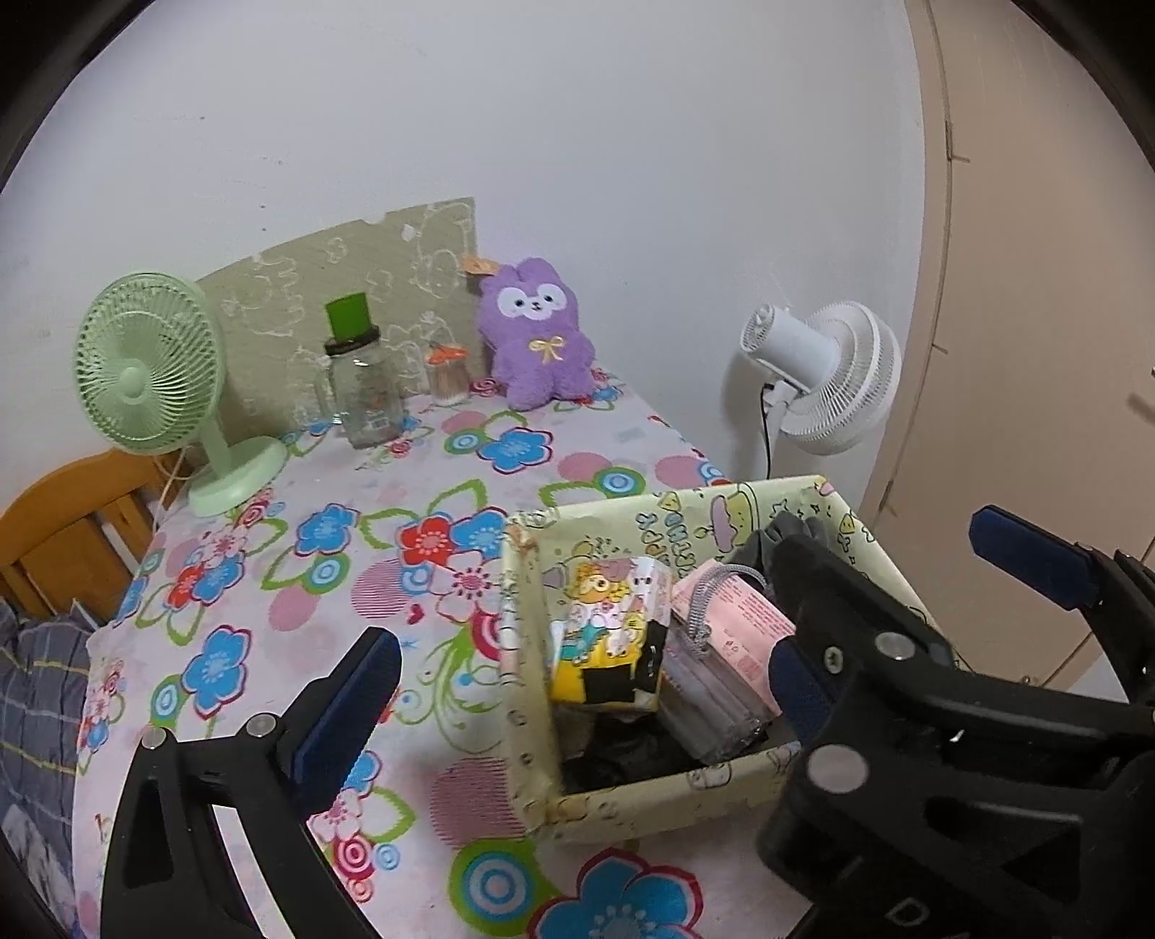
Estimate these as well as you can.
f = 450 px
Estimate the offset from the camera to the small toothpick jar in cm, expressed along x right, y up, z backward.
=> [-17.7, 17.5, -55.3]
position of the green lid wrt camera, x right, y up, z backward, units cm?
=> [-26.6, 21.3, -42.5]
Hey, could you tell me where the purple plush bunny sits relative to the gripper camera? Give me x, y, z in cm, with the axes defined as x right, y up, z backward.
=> [-5.4, 20.9, -52.5]
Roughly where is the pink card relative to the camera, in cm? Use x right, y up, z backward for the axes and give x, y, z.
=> [7.4, -6.6, -20.7]
